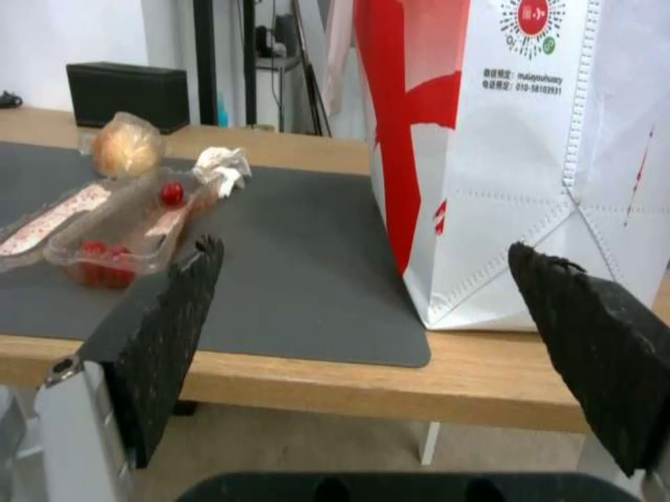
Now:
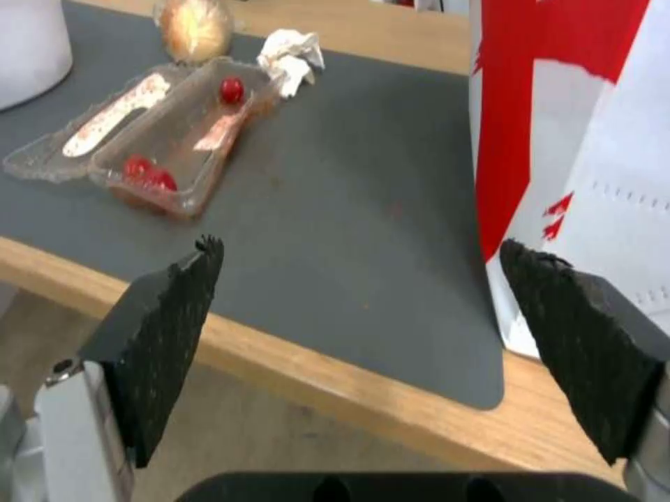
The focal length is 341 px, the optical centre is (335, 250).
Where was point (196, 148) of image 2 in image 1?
[147, 234]
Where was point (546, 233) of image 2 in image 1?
[437, 230]
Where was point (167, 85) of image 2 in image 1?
[108, 192]
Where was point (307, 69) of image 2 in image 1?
[238, 175]
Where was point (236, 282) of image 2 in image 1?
[203, 326]
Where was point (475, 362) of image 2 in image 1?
[407, 341]
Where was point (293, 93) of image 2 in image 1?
[228, 194]
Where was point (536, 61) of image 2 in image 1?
[411, 125]
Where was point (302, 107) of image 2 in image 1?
[237, 204]
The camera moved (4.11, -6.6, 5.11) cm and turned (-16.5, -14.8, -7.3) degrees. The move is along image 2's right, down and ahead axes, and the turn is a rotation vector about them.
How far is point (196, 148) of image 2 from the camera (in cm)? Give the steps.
In image 1: (147, 234)
Lens distortion: small, but non-square pixels can throw off triangulation
Depth by eye ≈ 33.6 cm
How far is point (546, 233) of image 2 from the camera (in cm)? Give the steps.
In image 1: (437, 230)
Lens distortion: small
Without the rotation = (437, 230) rotated by (16.5, 14.8, 7.3) degrees = (563, 140)
Shift in y = 140 - 233 = -93 px
Pixels from centre = 140 - 250 = -110 px
Depth = (focal length · move down - pixels from centre · move ahead) / shift = (341 · (-6.6) - (-110) · 5.11) / (-93) = (-2250.6 - (-562.1)) / (-93) = -1688.5 / (-93) = 18.2 cm
